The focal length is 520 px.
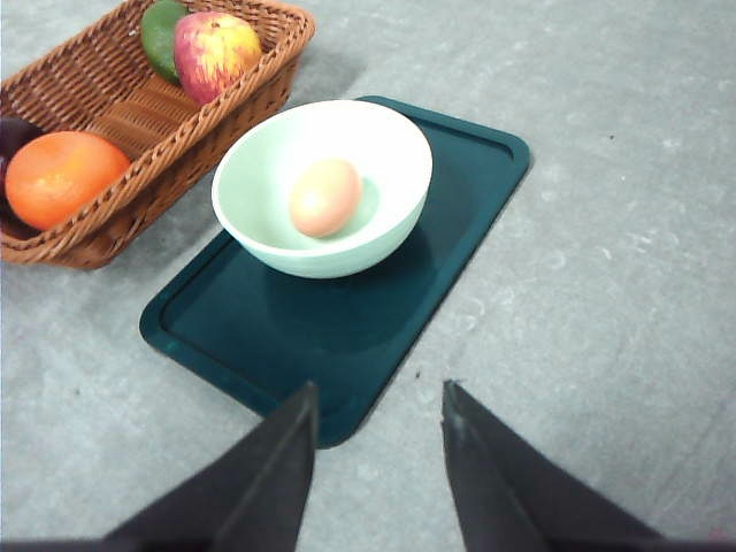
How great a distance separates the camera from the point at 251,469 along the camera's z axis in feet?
0.277

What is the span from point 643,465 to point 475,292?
127 millimetres

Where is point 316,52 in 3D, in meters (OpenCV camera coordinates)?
(-0.059, -0.214, 0.502)

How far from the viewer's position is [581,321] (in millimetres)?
305

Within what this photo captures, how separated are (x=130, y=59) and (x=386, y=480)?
425mm

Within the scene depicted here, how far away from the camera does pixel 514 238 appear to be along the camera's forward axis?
0.346m

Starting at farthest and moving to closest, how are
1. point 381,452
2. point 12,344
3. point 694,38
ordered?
point 694,38 > point 12,344 > point 381,452

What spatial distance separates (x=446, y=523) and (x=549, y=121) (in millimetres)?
304

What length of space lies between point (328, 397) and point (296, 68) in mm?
291

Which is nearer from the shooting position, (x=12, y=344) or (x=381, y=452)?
(x=381, y=452)

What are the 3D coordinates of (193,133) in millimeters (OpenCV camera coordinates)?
(-123, -94, 350)

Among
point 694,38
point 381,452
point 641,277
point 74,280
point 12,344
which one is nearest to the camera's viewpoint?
point 381,452

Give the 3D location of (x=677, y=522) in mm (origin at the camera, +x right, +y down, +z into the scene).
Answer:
(139, 115, 241)

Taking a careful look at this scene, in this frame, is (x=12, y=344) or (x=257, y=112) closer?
(x=12, y=344)

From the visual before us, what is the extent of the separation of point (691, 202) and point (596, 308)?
11.1 centimetres

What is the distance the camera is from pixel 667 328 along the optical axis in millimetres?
297

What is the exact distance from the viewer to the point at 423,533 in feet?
0.821

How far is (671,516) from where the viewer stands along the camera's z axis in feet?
0.796

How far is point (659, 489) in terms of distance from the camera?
25.0 centimetres

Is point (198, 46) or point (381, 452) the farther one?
point (198, 46)

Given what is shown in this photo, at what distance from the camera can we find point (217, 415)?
0.972ft

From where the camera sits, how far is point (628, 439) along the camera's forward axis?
264mm

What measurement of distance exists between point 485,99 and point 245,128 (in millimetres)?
199
